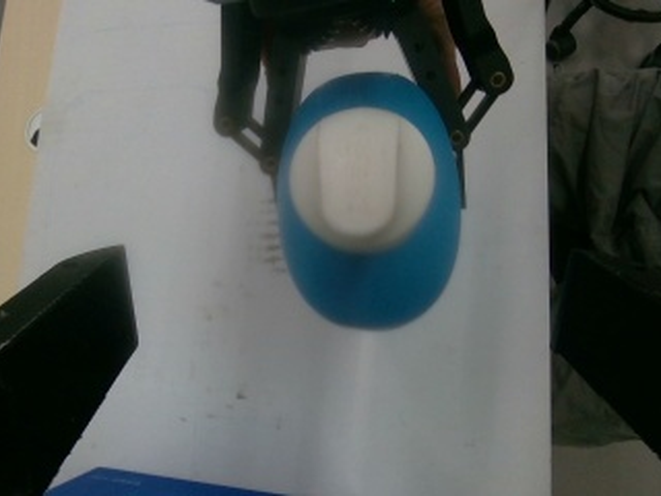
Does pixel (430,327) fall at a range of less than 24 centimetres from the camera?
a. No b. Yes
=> a.
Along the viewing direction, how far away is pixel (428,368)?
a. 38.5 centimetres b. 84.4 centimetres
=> a.
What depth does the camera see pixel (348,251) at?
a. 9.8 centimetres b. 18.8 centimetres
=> a.
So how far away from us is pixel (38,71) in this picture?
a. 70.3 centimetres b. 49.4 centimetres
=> b.
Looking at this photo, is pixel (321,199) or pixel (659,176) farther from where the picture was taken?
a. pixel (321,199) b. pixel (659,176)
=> b.
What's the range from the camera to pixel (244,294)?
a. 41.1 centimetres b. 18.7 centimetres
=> a.
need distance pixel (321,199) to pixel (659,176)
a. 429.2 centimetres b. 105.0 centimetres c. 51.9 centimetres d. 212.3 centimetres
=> c.
